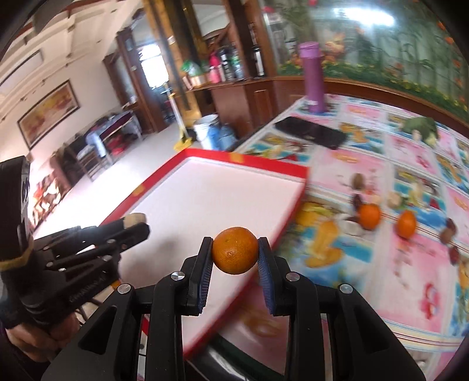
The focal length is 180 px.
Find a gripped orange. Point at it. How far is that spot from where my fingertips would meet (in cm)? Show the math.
Where the fingertips would meet: at (234, 245), depth ≈ 12.9 cm
Gripped orange: at (235, 250), depth ≈ 10.2 cm
Forward = object depth - fingertip depth = 10.2 - 12.9 = -2.7 cm
Right of the fingertips ≈ 0.0 cm
Down from the fingertips ≈ -0.5 cm
Total distance = sqrt(forward^2 + right^2 + down^2) = sqrt((-2.7)^2 + 0.0^2 + (-0.5)^2) = 2.7 cm
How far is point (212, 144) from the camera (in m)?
1.767
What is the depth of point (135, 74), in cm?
250.4
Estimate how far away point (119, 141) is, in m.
3.284
